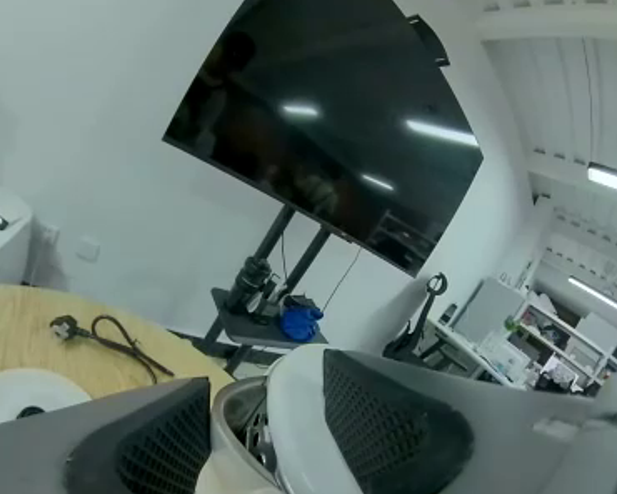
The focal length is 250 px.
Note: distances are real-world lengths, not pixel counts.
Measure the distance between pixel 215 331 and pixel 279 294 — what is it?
11.53 inches

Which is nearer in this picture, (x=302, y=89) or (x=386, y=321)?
(x=302, y=89)

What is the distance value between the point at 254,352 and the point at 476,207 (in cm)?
201.7

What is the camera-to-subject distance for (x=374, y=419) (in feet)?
0.26

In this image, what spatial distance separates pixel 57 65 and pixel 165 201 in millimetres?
654

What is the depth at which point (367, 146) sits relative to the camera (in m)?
0.74

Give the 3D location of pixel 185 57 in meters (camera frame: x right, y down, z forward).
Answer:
(-0.411, -0.684, 0.691)

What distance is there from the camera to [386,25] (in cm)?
58.7

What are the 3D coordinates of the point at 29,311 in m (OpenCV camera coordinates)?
(-0.360, 0.094, 0.204)

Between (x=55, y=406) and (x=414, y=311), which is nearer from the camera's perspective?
(x=55, y=406)

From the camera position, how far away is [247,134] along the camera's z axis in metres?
0.54

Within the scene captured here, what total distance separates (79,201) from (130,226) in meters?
0.23

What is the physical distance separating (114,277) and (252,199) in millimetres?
706

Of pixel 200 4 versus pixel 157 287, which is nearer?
pixel 200 4

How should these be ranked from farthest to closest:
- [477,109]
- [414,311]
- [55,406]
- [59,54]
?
[414,311] → [477,109] → [59,54] → [55,406]

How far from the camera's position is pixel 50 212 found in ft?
2.12

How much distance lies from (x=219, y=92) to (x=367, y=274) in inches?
54.83

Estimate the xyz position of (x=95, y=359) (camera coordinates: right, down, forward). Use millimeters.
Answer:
(-264, 152, 238)

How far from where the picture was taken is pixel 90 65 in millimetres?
531

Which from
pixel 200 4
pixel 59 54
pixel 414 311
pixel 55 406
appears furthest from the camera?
pixel 414 311

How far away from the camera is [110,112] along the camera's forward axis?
0.64 metres

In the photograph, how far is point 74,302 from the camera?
276 millimetres

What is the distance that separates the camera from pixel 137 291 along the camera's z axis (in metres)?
0.96
